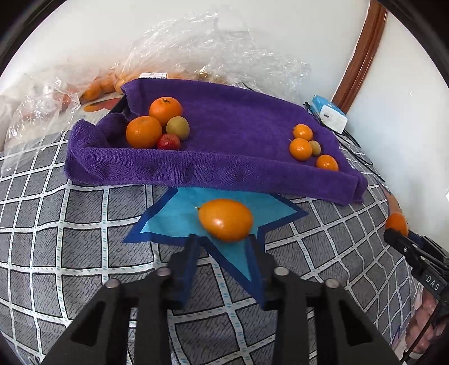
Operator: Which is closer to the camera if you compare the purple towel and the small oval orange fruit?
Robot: small oval orange fruit
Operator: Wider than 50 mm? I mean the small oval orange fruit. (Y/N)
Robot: N.
